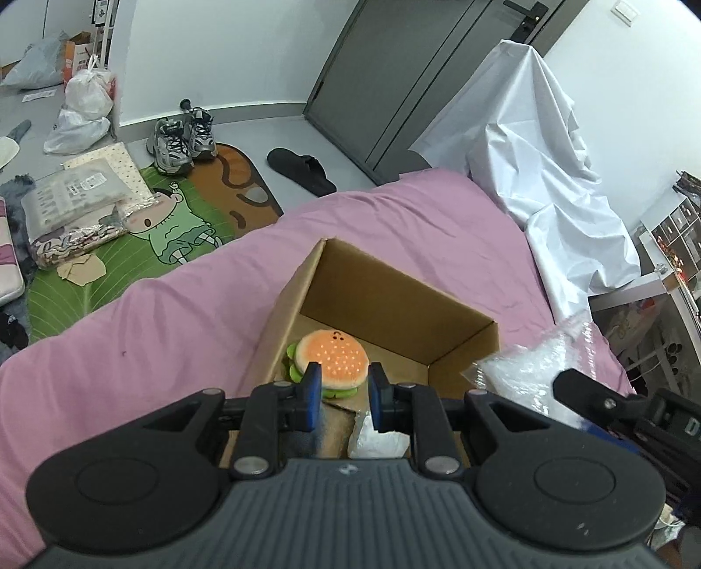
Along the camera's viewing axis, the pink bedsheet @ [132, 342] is 19.7 cm out.
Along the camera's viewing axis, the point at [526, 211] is 59.9 cm out.
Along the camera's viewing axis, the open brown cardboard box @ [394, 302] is 24.6 cm out.
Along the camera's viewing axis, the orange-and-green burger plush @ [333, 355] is 23.2 cm out.
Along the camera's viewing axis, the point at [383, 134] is 122.6 cm out.
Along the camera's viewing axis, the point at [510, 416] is 8.0 cm out.
